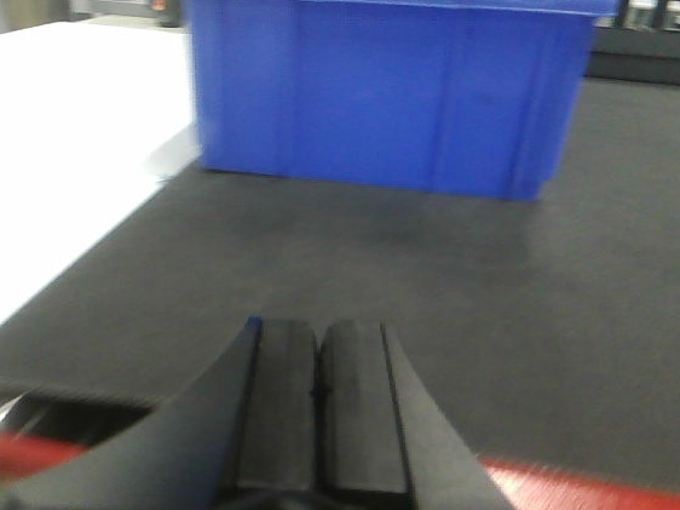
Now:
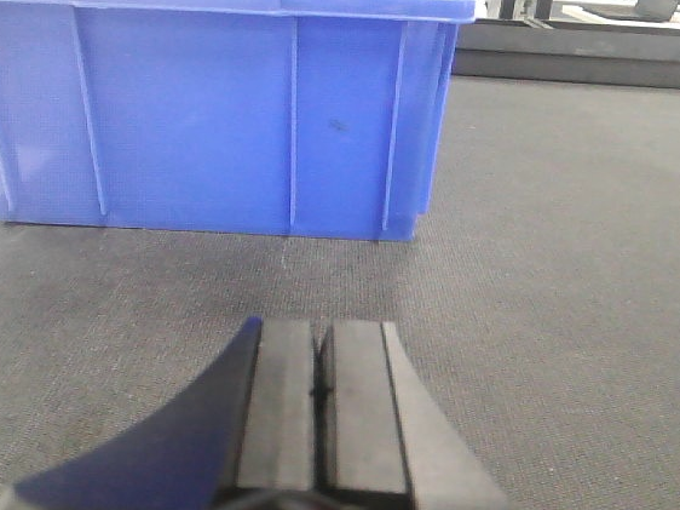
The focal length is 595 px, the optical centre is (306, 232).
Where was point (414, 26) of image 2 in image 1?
[559, 19]
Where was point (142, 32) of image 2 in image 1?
[341, 21]
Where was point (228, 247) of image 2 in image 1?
[385, 196]
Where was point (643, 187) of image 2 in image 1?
out of view
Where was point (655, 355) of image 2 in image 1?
out of view
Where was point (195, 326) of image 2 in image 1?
[371, 244]
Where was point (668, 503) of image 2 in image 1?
out of view
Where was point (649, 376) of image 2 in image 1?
out of view
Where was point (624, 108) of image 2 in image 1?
out of view
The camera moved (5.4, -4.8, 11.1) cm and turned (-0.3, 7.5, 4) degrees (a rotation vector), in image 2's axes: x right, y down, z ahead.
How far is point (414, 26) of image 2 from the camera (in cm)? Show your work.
Same point in image 1: (559, 19)
Lens distortion: small
Without the rotation = (559, 19) rotated by (0.3, -7.5, -4) degrees = (457, 11)
Parallax in x = 457 - 414 = 43 px
Pixels from centre = 457 - 306 = 151 px
Depth = (focal length * move right - pixels from centre * move ahead) / parallax = (595 * 5.4 - 151 * 11.1) / 43 = (3213 - 1676.1) / 43 = 1536.9 / 43 = 35.7 cm
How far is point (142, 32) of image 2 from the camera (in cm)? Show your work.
Same point in image 1: (341, 21)
Lens distortion: small
Without the rotation = (341, 21) rotated by (0.3, -7.5, -4) degrees = (248, 18)
Parallax in x = 248 - 142 = 106 px
Pixels from centre = 248 - 306 = -58 px
Depth = (focal length * move right - pixels from centre * move ahead) / parallax = (595 * 5.4 - (-58) * 11.1) / 106 = (3213 - (-643.8)) / 106 = 3856.8 / 106 = 36.4 cm
